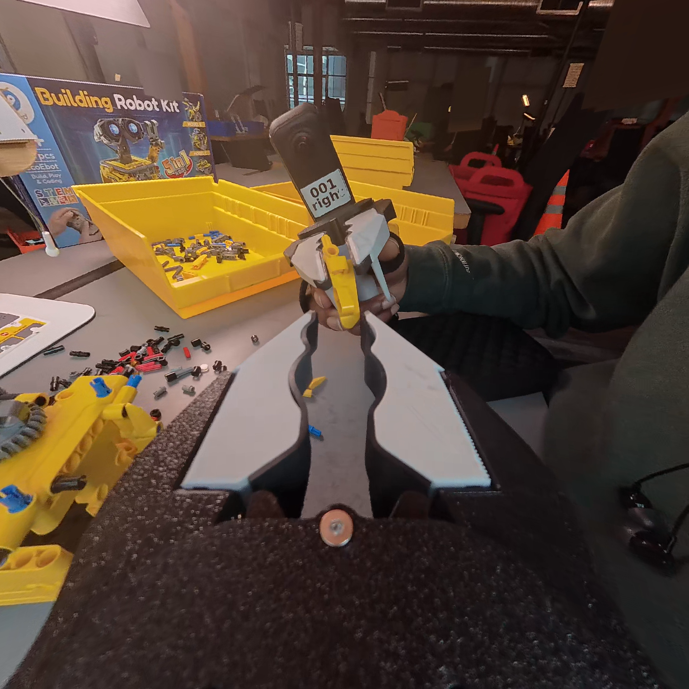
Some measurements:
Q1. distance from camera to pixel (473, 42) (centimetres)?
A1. 409 cm.

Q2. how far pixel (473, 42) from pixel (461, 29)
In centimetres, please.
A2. 23 cm.

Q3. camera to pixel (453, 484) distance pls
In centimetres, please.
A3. 6 cm.

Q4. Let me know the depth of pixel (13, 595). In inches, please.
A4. 5 in.

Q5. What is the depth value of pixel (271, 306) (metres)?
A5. 0.39 m.

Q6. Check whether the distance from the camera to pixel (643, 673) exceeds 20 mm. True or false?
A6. True.

